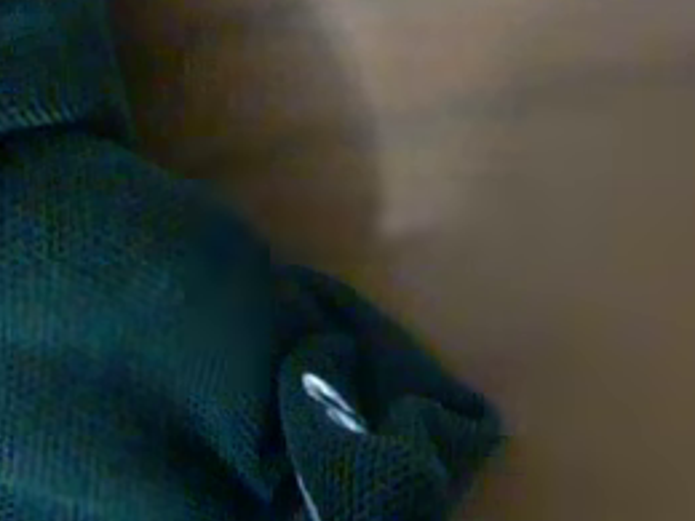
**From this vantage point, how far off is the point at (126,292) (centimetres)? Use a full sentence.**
In this image, the depth of the point at (126,292) is roughly 10.2cm.

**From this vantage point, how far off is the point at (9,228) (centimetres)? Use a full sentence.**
In this image, the depth of the point at (9,228) is roughly 10.2cm.

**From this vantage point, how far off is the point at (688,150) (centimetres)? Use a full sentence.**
In this image, the depth of the point at (688,150) is roughly 8.4cm.

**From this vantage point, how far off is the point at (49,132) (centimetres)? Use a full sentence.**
In this image, the depth of the point at (49,132) is roughly 10.7cm.

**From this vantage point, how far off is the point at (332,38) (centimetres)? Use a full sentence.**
In this image, the depth of the point at (332,38) is roughly 9.8cm.

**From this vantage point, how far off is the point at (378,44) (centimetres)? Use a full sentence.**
In this image, the depth of the point at (378,44) is roughly 9.6cm.

